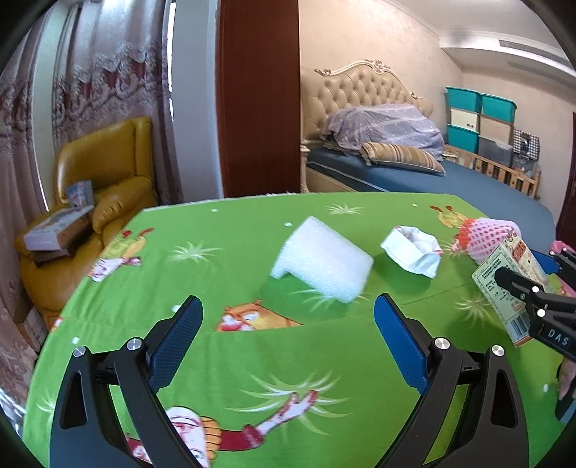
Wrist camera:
From the camera's view, does putting your hand on the left side of the white plastic wrapper located at (417, 251) and pushing move the white plastic wrapper located at (417, 251) toward the white foam block located at (323, 259)? Answer in JSON. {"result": "no"}
A tool is carried from the yellow armchair located at (112, 156) straight over to the white plastic wrapper located at (417, 251). Does it head left or right in the picture? Answer in JSON. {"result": "right"}
From which side of the photo should a sideways-moving cover start so that the white foam block located at (323, 259) stays visible longer than the yellow armchair located at (112, 156), left or right? Answer in JSON. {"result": "left"}
